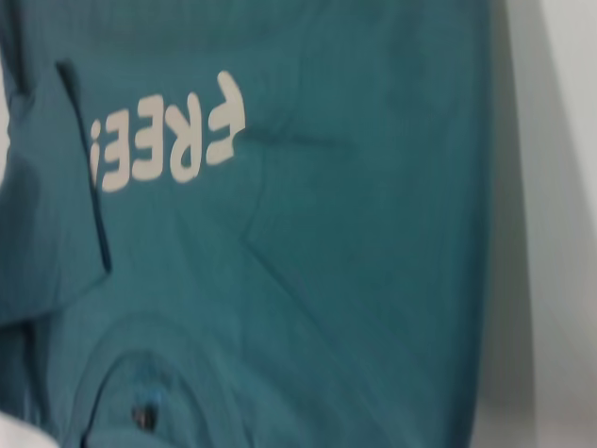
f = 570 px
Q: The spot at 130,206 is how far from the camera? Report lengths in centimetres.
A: It's roughly 38.4 centimetres from the lens.
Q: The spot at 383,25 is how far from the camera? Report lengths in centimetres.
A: It's roughly 24.6 centimetres from the lens.
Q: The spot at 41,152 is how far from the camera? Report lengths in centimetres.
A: It's roughly 47.4 centimetres from the lens.
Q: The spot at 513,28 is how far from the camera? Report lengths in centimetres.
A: It's roughly 21.3 centimetres from the lens.
